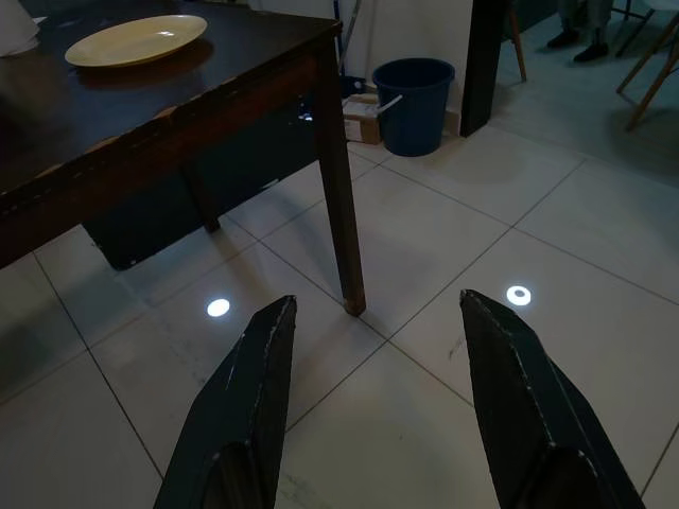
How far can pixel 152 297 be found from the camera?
1234 millimetres

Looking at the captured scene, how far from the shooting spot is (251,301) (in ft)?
3.87

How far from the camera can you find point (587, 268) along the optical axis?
1147 mm

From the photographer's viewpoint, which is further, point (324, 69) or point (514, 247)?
point (514, 247)

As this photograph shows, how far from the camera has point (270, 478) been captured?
0.08 meters

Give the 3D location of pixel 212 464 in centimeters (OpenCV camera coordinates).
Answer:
(-1.9, 3.2, 6.6)

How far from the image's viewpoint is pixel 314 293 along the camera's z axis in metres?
1.18

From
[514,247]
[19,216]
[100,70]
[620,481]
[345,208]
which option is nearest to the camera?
[620,481]

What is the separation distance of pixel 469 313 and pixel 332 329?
0.98 m

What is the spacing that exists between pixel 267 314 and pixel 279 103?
1.916 feet

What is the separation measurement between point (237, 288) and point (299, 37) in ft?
2.48

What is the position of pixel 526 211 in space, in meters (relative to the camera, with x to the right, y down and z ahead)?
(0.572, -0.130, 1.333)

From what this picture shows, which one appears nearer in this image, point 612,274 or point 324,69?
point 324,69

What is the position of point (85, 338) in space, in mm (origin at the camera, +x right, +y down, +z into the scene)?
(-669, 223, 1147)

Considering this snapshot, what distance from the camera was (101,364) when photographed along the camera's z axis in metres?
1.08

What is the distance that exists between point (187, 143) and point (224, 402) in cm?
51.8

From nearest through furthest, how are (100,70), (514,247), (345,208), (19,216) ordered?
(19,216) → (100,70) → (345,208) → (514,247)

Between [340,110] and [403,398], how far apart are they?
0.60m

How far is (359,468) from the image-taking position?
848 millimetres

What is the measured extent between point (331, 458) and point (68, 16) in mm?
1056

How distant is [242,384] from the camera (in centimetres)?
7.6

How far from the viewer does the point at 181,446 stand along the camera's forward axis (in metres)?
0.07

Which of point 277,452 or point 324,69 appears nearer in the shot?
point 277,452
